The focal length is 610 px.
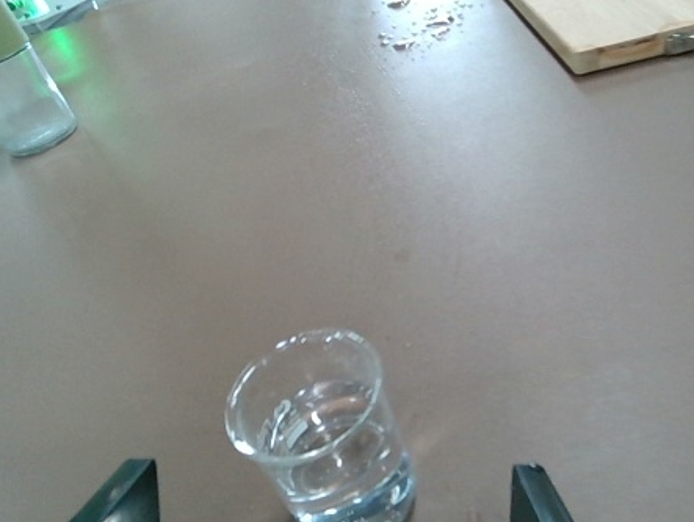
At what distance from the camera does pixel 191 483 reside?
24.2 centimetres

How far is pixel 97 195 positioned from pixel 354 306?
0.269 metres

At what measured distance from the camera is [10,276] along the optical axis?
408 millimetres

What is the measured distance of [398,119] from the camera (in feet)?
1.413

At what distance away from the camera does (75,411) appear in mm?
293

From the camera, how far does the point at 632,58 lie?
1.300 ft

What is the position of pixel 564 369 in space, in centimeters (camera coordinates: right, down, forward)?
(8.5, 4.2, 23.2)

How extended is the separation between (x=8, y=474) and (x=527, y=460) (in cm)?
22.3

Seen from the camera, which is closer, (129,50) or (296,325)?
(296,325)

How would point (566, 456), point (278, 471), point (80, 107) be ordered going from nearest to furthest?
point (278, 471) < point (566, 456) < point (80, 107)

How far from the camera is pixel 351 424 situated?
210 mm

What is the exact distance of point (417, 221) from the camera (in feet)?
1.089

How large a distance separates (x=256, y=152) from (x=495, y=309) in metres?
0.248

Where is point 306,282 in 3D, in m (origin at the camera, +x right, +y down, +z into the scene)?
(-0.021, 0.011, 0.318)

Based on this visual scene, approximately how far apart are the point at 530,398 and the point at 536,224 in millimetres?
107

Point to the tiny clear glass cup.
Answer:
(323, 436)

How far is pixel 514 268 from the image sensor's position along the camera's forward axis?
283 mm

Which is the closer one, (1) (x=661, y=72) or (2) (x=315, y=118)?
(1) (x=661, y=72)
